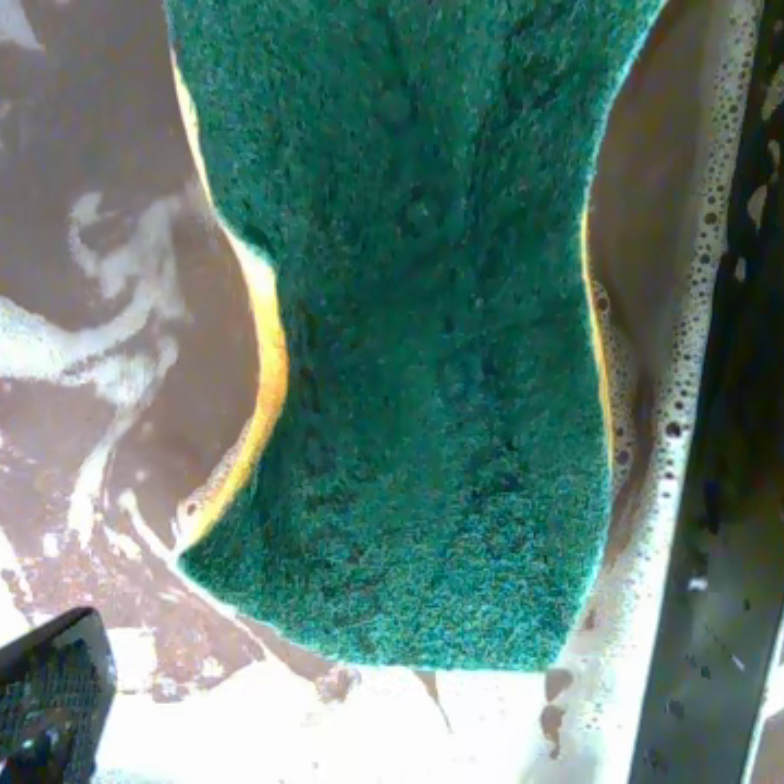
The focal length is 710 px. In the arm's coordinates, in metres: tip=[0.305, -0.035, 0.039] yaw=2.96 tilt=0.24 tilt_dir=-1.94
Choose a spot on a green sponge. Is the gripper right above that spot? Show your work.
Green sponge: pixel (393, 118)
Where the gripper would land: (457, 600)
Gap right in the image ≈ -0.009 m
Gap up in the image ≈ 0.069 m
Image right, in the arm's axes = (cos(yaw), sin(yaw)) = (cos(2.96), sin(2.96)) = (-0.984, 0.181)
Image up, in the arm's axes = (-sin(yaw), cos(yaw)) = (-0.181, -0.984)
Move = gap right × image right + gap up × image up = -0.009 × (-0.984, 0.181) + 0.069 × (-0.181, -0.984) = (-0.004, -0.070) m
Target = tip + move = (0.305, -0.035) + (-0.004, -0.070) = (0.301, -0.105) m
Length of the move = √((-0.004)² + (-0.070)²) = 0.070 m
Lined up (within 0.02 m)? 0.070 ≥ 0.02, so no
